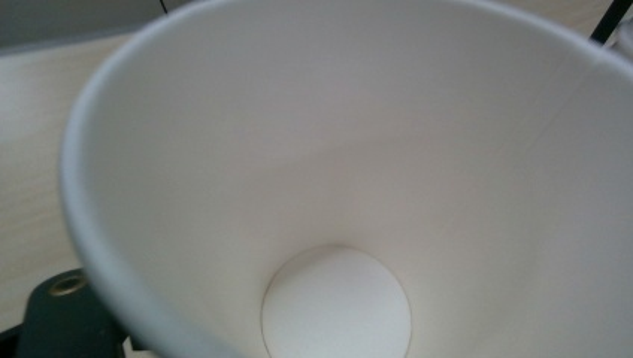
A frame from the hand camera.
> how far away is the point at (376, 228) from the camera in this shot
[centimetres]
13.6 cm
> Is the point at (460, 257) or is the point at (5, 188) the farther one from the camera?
The point at (5, 188)
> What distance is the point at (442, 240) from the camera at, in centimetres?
11.3 cm
